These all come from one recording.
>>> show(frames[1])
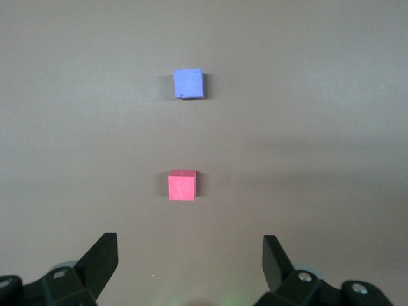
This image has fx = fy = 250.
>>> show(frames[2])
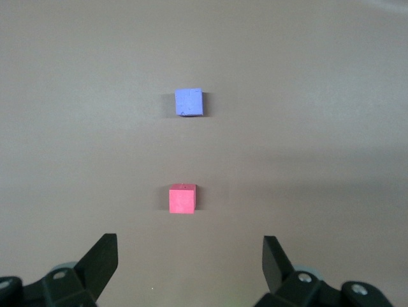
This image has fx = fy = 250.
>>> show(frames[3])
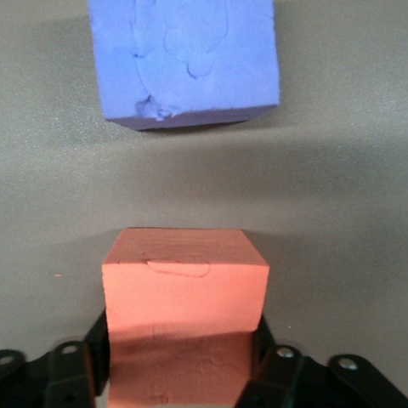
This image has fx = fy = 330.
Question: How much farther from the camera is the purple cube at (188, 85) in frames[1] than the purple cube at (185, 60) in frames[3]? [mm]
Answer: 429 mm

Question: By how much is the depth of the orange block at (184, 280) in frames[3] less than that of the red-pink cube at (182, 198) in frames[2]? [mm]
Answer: 472 mm

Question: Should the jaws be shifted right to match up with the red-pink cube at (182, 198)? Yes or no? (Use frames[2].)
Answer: No

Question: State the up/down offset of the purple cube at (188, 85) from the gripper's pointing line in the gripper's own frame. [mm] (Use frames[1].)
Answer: 183 mm up

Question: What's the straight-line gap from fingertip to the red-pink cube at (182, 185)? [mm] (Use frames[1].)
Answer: 414 mm

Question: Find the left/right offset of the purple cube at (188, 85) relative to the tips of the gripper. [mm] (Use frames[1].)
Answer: 29 mm left

